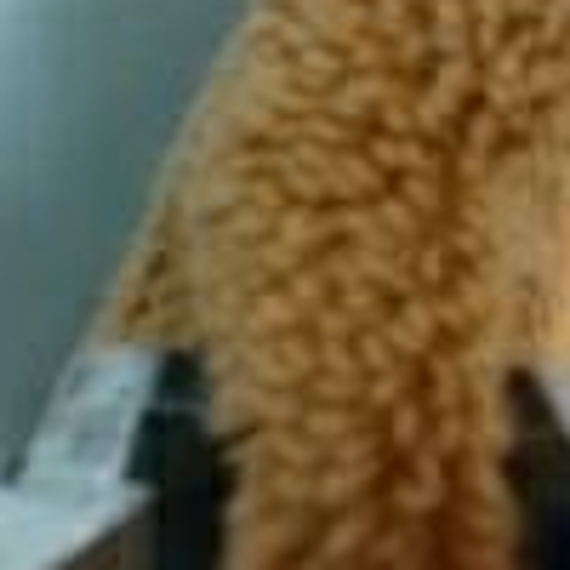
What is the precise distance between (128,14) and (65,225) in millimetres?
30

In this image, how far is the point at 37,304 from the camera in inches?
4.81

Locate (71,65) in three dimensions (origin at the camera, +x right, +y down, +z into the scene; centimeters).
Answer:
(-2.9, -3.0, 11.9)

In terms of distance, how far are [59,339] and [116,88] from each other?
36 mm

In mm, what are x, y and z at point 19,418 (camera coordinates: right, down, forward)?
(-37, 19, 124)

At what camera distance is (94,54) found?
0.392 feet

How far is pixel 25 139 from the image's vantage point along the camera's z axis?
11.9 centimetres

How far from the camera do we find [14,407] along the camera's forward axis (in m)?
0.123

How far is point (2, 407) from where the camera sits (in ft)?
0.404

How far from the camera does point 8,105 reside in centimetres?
11.8

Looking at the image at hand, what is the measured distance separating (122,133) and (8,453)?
0.157ft

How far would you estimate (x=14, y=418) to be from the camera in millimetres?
124

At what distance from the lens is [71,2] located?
118 millimetres

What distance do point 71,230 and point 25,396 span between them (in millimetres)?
24

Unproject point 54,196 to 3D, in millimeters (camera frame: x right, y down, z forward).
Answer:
(-32, -12, 121)

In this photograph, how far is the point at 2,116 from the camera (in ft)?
0.387

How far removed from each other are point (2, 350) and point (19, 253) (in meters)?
0.014
